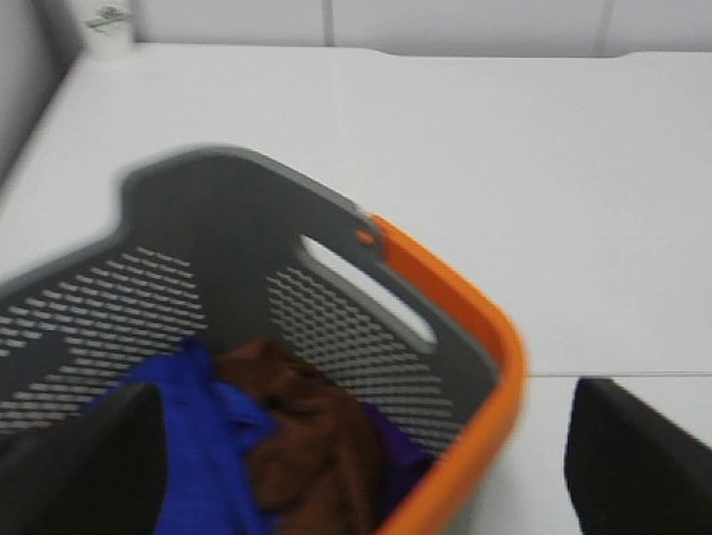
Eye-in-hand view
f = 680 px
Q1. Distance from camera to point (487, 79): does it exceed 0.5 m? Write 1 for yes and 0 for no.
A1. 1

Q2. What's farther from the viewpoint: point (544, 61) or point (43, 292)?
A2. point (544, 61)

Q3. Depth to point (252, 3), please. Measure in m. Round it.
A3. 0.97

